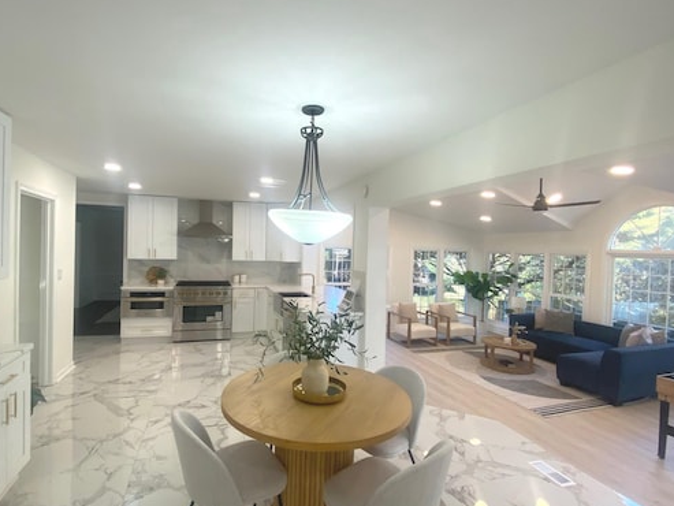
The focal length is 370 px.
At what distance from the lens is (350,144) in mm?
2869

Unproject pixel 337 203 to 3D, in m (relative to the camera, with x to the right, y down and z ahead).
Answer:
(-0.03, -0.69, 5.09)

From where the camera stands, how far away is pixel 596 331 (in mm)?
6181

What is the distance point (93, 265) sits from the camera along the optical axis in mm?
6934

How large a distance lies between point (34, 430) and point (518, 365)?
598cm

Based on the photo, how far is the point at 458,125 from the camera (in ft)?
7.98

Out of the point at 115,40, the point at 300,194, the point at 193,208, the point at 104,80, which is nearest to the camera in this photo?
the point at 115,40

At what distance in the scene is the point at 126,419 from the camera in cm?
315

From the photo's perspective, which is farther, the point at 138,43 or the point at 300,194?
the point at 300,194

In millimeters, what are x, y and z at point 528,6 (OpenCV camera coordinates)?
(625, -815, 1265)

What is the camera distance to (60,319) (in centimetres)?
389

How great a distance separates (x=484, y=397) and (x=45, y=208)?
533 cm

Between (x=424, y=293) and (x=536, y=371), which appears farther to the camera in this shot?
(x=424, y=293)

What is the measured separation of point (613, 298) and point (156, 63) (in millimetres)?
7333

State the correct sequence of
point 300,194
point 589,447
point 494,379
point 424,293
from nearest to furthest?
point 300,194, point 589,447, point 494,379, point 424,293

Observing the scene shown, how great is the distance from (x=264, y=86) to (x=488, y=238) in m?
7.88

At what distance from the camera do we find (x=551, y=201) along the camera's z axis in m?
5.92

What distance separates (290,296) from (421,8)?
4.75m

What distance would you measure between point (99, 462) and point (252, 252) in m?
4.25

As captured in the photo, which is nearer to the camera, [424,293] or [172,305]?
[172,305]

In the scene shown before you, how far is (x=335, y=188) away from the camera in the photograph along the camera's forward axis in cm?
492

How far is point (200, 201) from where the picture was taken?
6.22 meters

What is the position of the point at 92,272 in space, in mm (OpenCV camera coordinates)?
(-4915, 400, 6939)
